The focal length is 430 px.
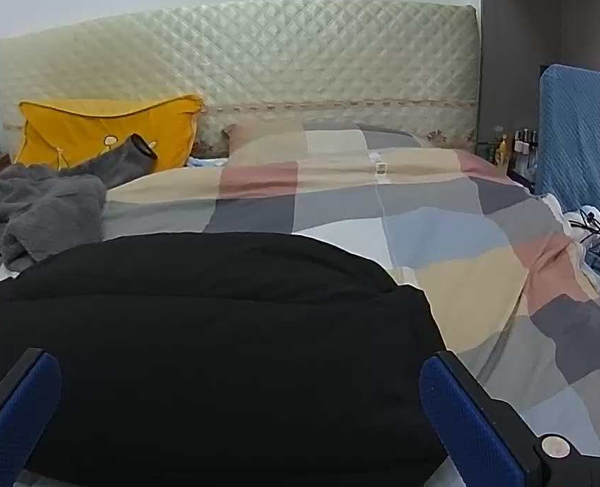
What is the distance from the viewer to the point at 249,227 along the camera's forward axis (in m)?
0.861

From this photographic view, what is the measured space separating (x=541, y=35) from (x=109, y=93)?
156.8 centimetres

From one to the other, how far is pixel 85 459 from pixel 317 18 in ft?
4.311

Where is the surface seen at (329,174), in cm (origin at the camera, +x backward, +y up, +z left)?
(-103.0, 16.5, -7.3)

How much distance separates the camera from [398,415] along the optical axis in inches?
12.34

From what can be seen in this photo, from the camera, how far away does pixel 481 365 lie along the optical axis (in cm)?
48.7

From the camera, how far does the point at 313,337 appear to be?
35.7 cm

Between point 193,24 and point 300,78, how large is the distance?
0.386 meters

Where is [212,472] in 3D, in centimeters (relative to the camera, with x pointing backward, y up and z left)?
(-29.0, -17.5, 6.1)

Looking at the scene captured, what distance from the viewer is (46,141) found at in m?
1.179

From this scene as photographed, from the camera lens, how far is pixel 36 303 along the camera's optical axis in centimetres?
36.9

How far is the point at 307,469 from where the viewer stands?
0.980ft

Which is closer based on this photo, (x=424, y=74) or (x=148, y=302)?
(x=148, y=302)

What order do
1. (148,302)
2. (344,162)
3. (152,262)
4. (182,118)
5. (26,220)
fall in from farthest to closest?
(182,118) → (344,162) → (26,220) → (152,262) → (148,302)

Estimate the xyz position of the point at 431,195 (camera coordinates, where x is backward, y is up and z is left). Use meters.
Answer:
(-0.936, 0.105, -0.297)

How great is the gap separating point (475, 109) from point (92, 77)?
1322 millimetres

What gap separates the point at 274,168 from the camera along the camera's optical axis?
1.034 m

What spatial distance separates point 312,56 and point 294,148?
36.6cm

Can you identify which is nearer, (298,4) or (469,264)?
(469,264)

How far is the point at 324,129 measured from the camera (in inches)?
49.01

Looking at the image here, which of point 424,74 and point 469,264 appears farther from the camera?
point 424,74

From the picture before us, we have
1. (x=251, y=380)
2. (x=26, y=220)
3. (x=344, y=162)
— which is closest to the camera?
(x=251, y=380)

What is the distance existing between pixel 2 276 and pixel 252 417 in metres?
0.647
